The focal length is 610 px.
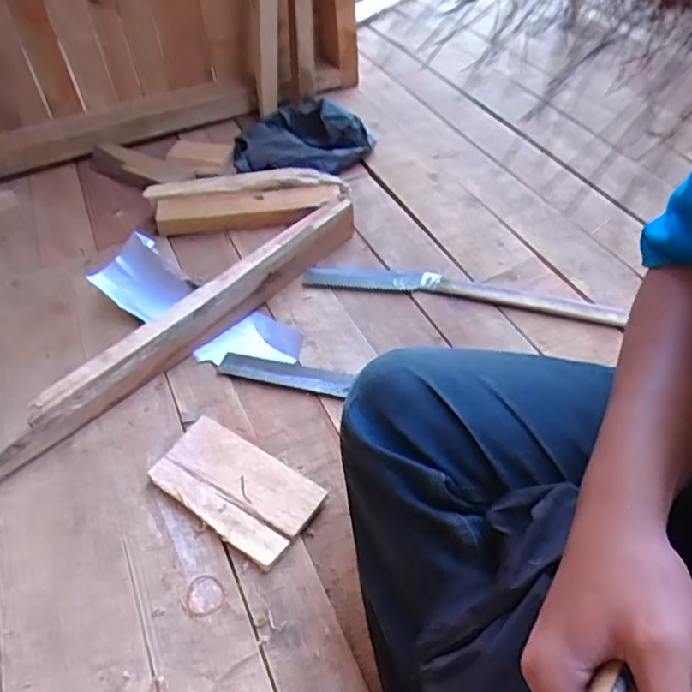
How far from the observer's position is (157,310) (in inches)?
33.80

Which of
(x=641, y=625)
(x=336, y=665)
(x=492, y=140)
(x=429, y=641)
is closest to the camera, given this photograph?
(x=641, y=625)

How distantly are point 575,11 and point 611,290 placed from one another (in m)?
1.02

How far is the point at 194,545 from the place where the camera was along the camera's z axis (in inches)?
23.87

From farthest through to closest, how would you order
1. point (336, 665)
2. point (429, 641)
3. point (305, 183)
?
point (305, 183)
point (336, 665)
point (429, 641)

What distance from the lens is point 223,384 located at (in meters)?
0.77

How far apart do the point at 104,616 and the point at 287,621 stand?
0.18 metres

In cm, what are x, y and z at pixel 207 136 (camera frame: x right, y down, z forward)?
(-28.9, -43.7, 126.3)

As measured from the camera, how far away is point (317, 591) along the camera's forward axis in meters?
0.57

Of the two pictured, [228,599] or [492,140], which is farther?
[492,140]

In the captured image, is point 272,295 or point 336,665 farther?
point 272,295

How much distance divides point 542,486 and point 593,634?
16.8 cm

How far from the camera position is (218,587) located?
576mm

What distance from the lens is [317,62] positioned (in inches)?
47.66

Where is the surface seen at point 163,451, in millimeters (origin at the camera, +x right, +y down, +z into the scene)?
(-208, 120, 688)

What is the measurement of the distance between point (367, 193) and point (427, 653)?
0.79 m

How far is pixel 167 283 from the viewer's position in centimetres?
85.4

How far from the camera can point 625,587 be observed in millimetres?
258

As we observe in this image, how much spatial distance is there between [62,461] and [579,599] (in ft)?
2.00

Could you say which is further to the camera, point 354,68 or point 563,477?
point 354,68

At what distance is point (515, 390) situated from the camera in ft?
1.54

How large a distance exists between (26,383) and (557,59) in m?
1.34

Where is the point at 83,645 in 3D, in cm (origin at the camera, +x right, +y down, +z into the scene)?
(-24.1, 27.5, 55.6)
